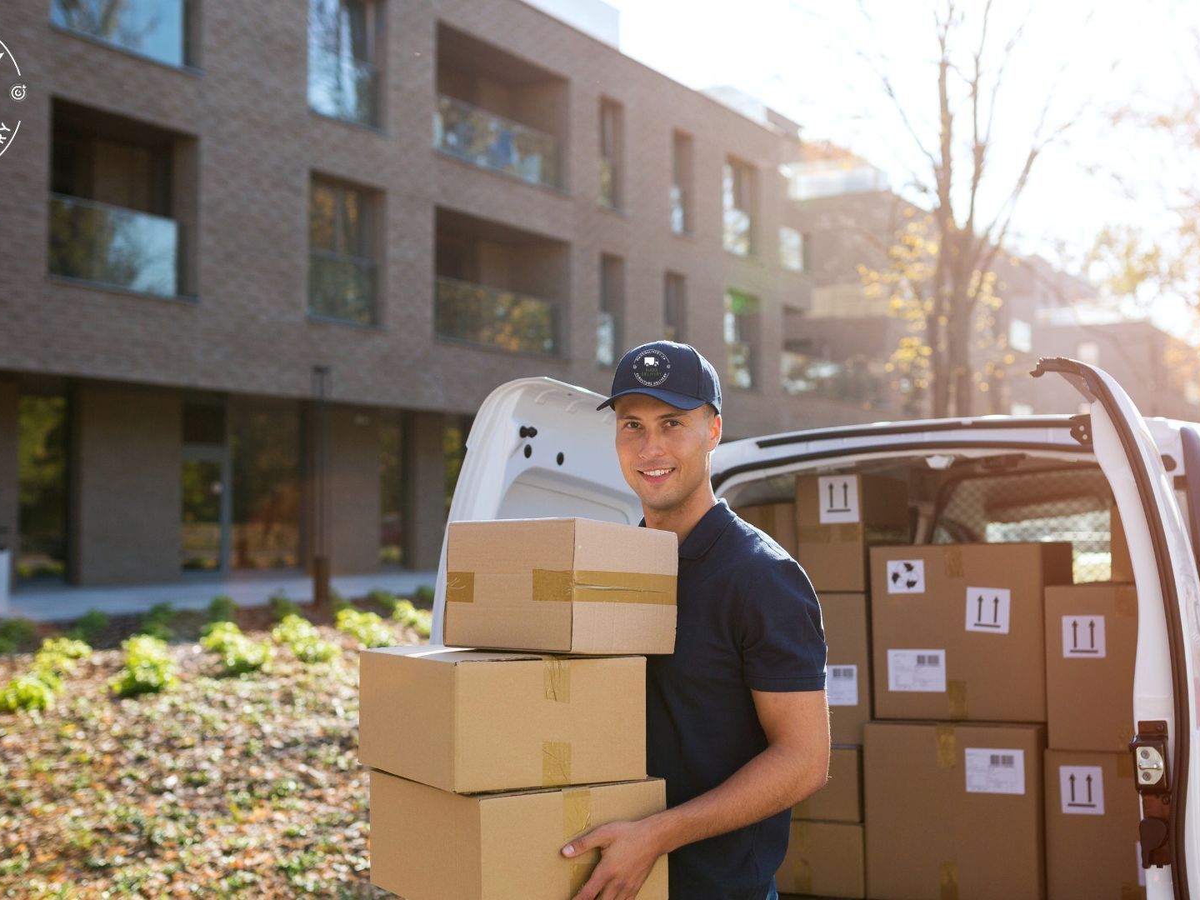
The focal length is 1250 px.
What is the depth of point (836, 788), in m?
4.426
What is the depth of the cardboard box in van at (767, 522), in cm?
491.8
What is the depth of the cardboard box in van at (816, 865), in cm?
442.2
